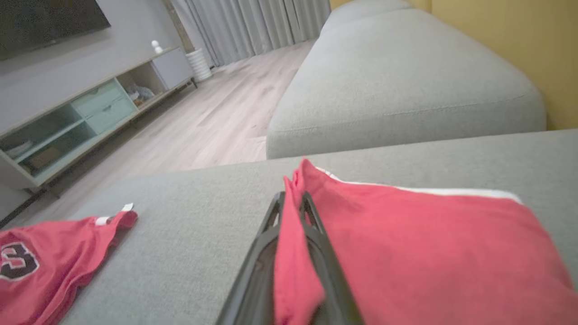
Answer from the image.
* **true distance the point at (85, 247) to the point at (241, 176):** 22.9 cm
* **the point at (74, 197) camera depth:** 146.1 cm
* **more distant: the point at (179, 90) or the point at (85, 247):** The point at (179, 90)
